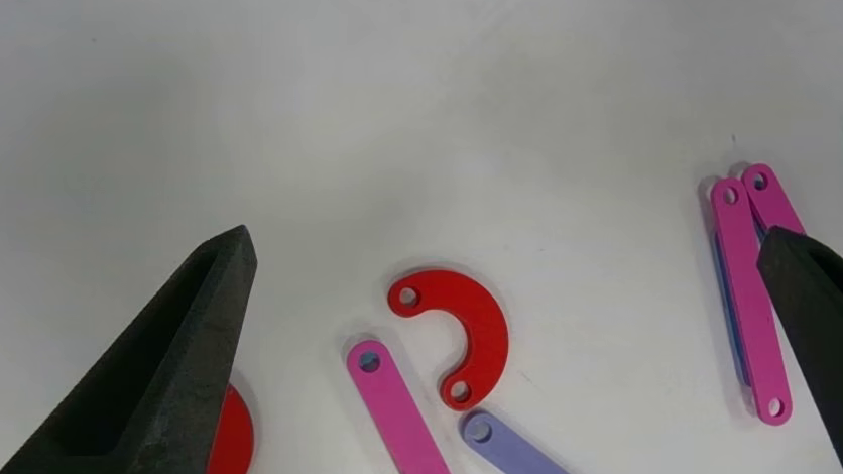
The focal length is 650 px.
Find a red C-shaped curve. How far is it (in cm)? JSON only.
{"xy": [439, 288], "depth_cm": 30.7}
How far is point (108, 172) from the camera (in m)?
0.284
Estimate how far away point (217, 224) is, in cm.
29.2
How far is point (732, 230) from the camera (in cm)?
33.5
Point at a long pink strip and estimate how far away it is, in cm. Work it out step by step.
Position in the image: (734, 223)
Edge pixels: (724, 179), (777, 425)
Span in the image = sqrt((777 - 724)**2 + (425 - 179)**2) = 252 px
Physical span ~ 13.1 cm
Distance = focal length * physical span / span in the image = 650 * 13.1 / 252 = 33.8 cm
